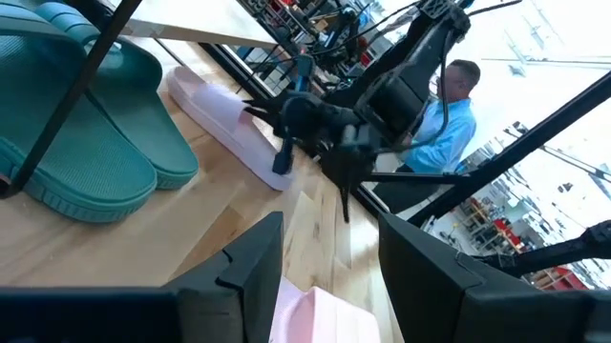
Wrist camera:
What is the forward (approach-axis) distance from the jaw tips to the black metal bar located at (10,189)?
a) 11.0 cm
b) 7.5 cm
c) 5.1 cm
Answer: b) 7.5 cm
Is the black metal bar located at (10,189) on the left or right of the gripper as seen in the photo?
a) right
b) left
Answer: b) left
